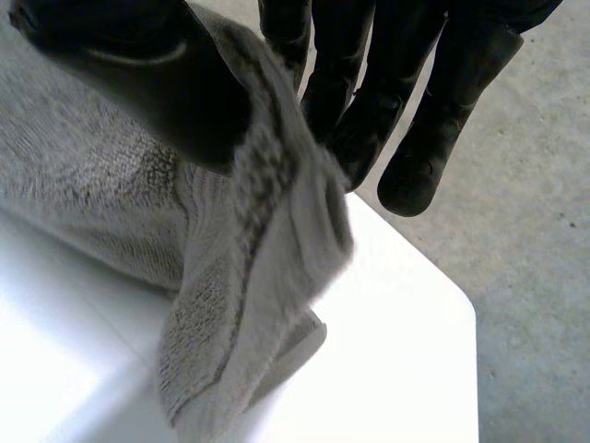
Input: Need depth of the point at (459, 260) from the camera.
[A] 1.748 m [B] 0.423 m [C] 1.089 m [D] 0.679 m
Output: D
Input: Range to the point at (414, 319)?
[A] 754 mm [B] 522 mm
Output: B
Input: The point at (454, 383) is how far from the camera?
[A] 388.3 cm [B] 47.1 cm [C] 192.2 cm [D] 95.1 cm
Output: B
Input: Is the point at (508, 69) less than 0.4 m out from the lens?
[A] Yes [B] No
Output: B
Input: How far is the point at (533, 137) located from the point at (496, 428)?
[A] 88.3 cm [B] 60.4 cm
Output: B
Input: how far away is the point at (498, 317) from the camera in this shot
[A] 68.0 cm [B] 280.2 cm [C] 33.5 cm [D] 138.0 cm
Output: A
